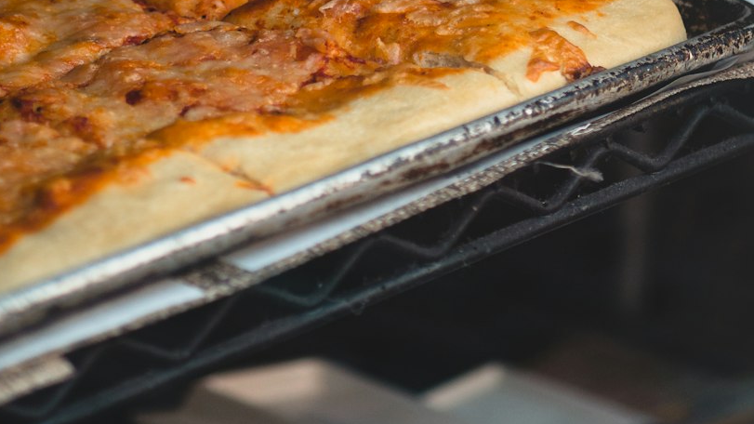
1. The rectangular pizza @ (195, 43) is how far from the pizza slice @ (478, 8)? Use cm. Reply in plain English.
Just about 12.5 centimeters.
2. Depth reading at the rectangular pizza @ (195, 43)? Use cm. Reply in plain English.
It's 99.5 centimeters away.
